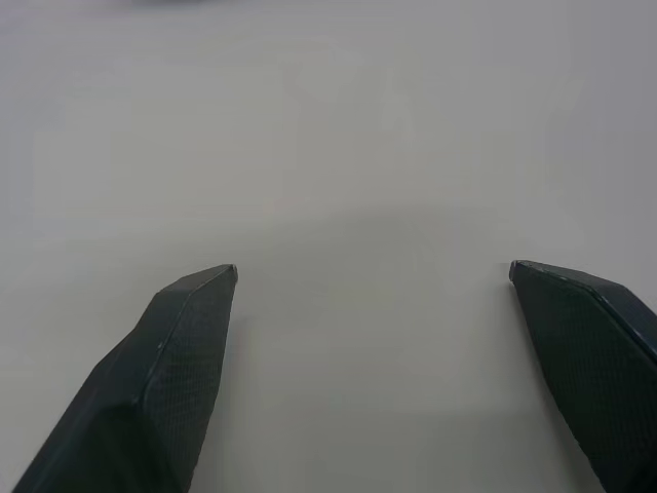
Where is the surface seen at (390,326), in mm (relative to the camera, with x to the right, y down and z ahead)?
(15, 19, 100)

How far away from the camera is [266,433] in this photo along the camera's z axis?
86 millimetres

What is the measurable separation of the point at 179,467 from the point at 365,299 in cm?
5.7

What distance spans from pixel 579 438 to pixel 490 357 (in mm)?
24

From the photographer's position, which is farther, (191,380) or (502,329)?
(502,329)

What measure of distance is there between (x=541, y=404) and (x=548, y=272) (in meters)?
0.029

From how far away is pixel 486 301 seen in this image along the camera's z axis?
0.101 meters

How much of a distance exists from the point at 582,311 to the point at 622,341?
0.010 metres

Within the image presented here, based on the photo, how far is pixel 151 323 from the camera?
0.215 feet

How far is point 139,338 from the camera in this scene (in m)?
0.063

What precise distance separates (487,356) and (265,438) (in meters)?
0.053

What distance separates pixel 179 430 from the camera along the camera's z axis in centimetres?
6.5

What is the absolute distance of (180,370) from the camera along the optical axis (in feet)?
0.216

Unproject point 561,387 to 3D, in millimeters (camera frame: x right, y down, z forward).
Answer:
(44, 27, 76)

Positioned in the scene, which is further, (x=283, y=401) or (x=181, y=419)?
(x=283, y=401)

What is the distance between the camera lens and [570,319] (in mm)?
75

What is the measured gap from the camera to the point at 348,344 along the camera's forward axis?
9.7 cm

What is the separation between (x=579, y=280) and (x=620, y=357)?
0.058ft

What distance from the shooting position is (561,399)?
7.6 cm

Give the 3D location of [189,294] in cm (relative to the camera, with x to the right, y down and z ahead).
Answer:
(-2.5, 0.8, 7.2)

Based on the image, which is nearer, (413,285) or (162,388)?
(162,388)
